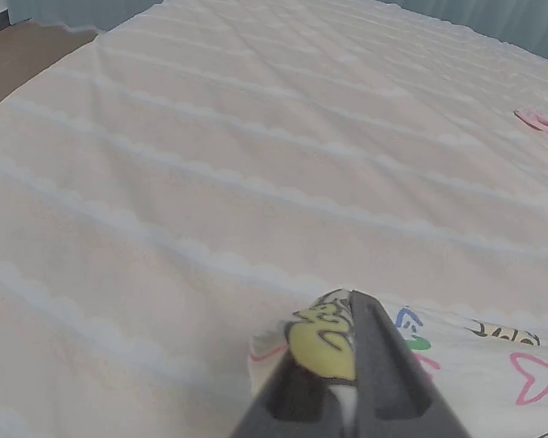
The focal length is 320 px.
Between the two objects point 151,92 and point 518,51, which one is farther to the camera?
point 518,51

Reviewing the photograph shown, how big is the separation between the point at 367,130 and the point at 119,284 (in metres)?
0.285

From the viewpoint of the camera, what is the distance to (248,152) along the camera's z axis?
0.989 ft

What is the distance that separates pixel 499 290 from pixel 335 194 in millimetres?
165

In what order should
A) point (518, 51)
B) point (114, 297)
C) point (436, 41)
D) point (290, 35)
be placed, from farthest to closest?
point (518, 51) > point (436, 41) > point (290, 35) > point (114, 297)

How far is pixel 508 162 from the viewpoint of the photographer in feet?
1.042

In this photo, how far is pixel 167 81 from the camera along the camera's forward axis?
365 mm

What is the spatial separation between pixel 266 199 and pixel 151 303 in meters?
0.119

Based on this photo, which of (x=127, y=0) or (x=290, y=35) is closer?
(x=290, y=35)

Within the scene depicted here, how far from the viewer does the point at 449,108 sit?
400 mm

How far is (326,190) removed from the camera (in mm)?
281

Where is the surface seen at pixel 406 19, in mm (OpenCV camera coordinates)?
(356, -542, 704)

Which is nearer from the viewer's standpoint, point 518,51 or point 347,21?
point 347,21

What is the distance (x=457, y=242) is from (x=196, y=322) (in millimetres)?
215

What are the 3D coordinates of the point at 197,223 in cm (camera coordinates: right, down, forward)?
(-5.8, 0.4, 24.8)

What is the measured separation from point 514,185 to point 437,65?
33.9cm

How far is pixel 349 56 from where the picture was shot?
1.478 feet

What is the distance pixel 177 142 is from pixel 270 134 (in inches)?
3.62

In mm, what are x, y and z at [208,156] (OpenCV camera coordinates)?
(-61, -55, 292)

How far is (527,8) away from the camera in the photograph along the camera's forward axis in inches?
33.44

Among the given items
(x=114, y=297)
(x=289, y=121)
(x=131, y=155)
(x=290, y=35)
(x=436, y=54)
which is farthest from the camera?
(x=436, y=54)

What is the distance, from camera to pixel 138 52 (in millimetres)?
401

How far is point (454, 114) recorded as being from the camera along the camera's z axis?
392 mm
